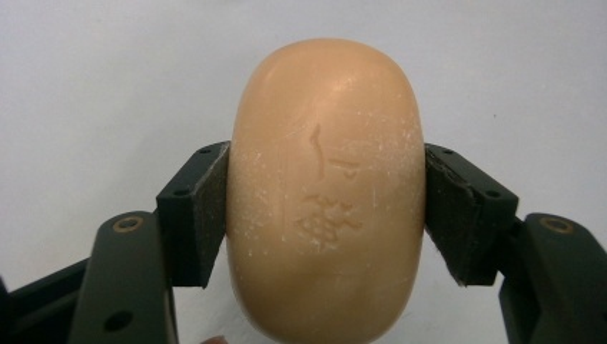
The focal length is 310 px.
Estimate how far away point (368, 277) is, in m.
0.082
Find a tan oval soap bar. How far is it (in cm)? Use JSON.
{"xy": [327, 169], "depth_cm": 8.0}
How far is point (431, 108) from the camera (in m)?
0.188
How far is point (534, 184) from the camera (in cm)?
18.3
